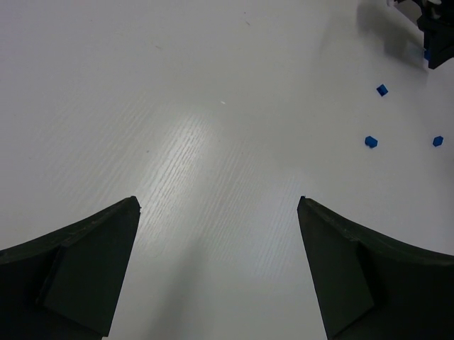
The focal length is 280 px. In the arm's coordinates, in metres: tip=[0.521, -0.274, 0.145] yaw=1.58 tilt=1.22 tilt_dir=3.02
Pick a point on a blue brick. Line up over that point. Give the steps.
Blue brick: pixel (371, 142)
Going straight down, the gripper lands at: (178, 230)
Error right in the image ≈ 0.266 m
Error up in the image ≈ 0.132 m
Image right, in the arm's axes = (cos(yaw), sin(yaw)) = (cos(1.58), sin(1.58)) = (-0.009, 1.000)
Image up, in the arm's axes = (-sin(yaw), cos(yaw)) = (-1.000, -0.009)
Move = error right × image right + error up × image up = 0.266 × (-0.009, 1.000) + 0.132 × (-1.000, -0.009) = (-0.134, 0.265) m
New position = tip + move = (0.521, -0.274) + (-0.134, 0.265) = (0.387, -0.009) m
Length of the move = √((-0.134)² + 0.265²) = 0.297 m
Already lined up (within 0.02 m)? 0.297 ≥ 0.02, so no
